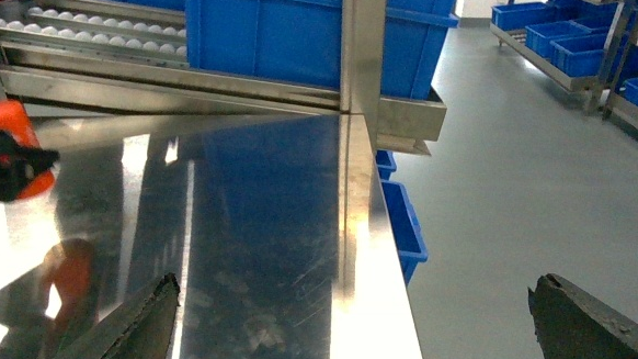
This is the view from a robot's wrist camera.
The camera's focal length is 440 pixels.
1. distance from camera to the orange capacitor at (18, 123)? Use millimetres. Just the number.
385
2. How far do I need to slide sideways to line up with the orange capacitor at (18, 123)? Use millimetres. Just the number. Positive means right.
-274
